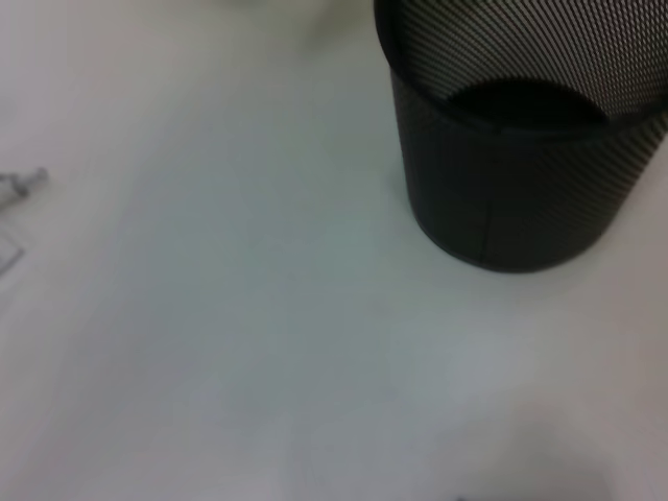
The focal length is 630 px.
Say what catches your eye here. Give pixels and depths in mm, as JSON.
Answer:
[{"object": "pen holder", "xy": [522, 146], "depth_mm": 145}]

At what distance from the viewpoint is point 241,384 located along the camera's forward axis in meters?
0.23

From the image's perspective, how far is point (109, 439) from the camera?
0.774ft

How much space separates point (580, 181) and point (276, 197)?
129 millimetres

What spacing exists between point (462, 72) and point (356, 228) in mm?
72

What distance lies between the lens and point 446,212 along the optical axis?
0.677 feet

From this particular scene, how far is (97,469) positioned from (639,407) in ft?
0.62

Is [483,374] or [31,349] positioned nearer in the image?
[483,374]

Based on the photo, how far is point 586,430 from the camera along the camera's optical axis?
0.21 metres

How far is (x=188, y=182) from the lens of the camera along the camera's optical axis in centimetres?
26.9

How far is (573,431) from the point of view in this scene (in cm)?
21.1

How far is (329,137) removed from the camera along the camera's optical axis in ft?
0.87

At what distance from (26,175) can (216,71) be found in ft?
0.32

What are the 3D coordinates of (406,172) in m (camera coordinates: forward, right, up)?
(0.222, 0.023, 0.028)

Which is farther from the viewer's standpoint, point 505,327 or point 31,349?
point 31,349

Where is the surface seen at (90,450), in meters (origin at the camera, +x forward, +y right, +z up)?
(0.236, -0.093, -0.073)

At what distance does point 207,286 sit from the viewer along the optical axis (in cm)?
25.1
